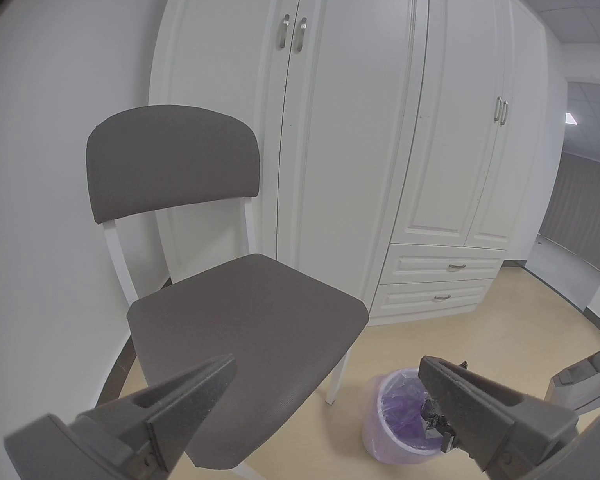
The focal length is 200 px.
> Depth reading at the spot at column 141, row 218?
about 77.7 cm
> Figure out whether the spot at column 273, row 327 or the spot at column 473, row 180 is nearer the camera.
the spot at column 273, row 327
> Let me check the distance from the spot at column 498, row 149 to the spot at column 461, row 258.
about 50.8 cm
